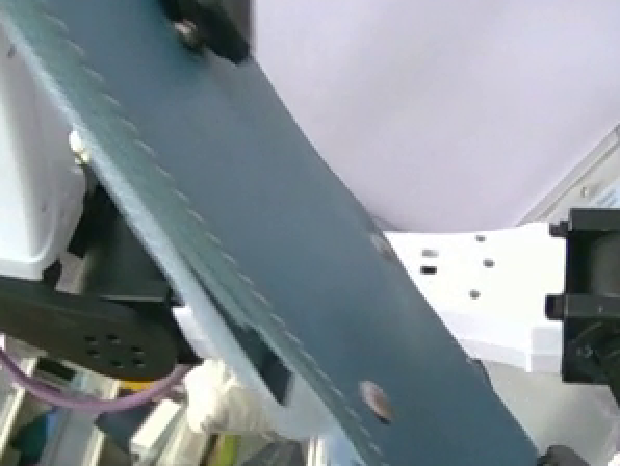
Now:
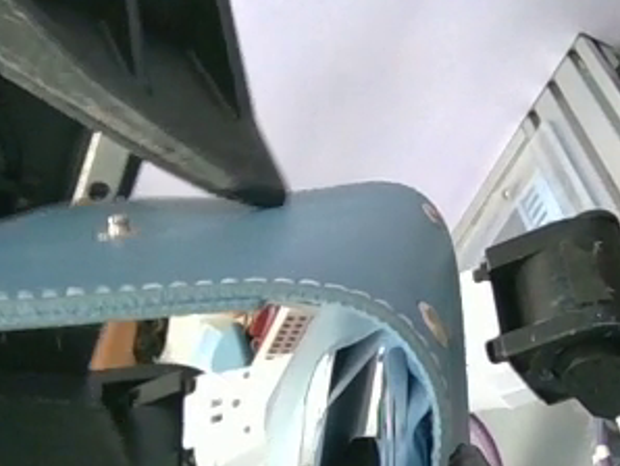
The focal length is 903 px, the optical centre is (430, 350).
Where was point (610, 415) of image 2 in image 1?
out of view
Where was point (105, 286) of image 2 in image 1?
moved
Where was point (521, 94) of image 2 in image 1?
out of view
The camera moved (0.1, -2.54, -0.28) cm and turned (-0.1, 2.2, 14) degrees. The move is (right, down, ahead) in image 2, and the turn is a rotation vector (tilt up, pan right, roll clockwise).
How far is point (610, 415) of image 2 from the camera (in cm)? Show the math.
In image 1: out of view, so can't triangulate
Depth by eye ≈ 46.7 cm
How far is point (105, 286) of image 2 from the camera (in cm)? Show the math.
In image 1: it moved, so can't triangulate
Depth by eye ≈ 14.1 cm
